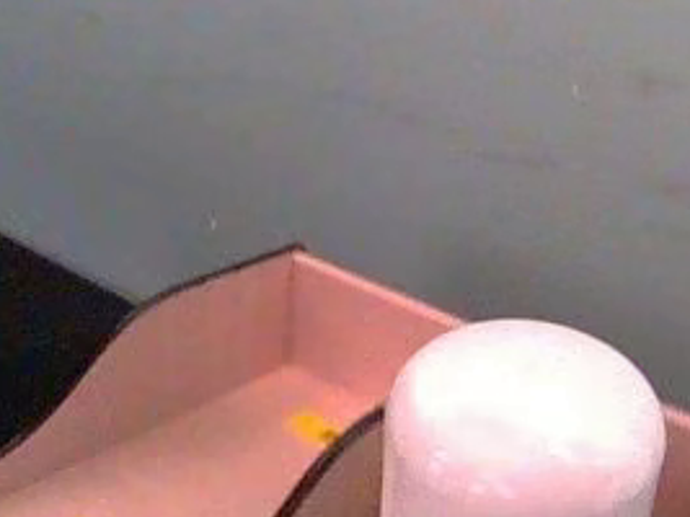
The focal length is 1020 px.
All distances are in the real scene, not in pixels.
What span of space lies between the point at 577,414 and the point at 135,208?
1.941 ft

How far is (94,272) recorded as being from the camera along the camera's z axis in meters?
0.739

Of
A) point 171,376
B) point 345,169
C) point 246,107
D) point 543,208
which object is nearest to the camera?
point 171,376

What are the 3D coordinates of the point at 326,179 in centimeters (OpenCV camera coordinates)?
(-0.9, -4.2, 54.9)

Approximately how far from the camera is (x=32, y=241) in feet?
2.581

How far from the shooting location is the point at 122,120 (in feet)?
2.176

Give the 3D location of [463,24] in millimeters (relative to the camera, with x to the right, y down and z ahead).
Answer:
(54, -106, 460)

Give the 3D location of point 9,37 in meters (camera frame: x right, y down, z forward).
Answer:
(-0.231, -0.153, 0.727)

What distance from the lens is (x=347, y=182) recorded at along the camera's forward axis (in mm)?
538

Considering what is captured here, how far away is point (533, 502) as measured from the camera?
108 mm

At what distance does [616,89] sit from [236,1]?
0.234m

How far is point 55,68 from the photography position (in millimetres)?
697

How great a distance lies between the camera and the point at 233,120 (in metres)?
0.587

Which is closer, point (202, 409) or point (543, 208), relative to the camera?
point (202, 409)

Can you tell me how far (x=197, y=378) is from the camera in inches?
16.76

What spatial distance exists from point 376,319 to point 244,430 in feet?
0.227

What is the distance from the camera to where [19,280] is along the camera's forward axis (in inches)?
28.89

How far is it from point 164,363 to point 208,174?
0.750 feet

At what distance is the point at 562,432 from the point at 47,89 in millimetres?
655

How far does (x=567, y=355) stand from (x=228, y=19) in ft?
1.558

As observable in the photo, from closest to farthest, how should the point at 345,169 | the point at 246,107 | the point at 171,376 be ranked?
the point at 171,376 → the point at 345,169 → the point at 246,107

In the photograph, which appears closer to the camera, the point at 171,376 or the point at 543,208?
the point at 171,376
